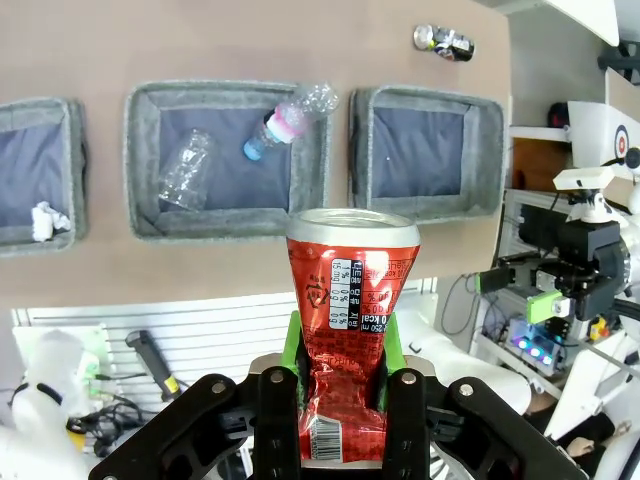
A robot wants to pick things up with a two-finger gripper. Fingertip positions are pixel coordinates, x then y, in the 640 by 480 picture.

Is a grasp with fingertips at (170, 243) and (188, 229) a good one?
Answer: No

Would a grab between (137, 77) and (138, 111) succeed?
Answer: No

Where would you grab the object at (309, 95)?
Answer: [[206, 73], [210, 96]]

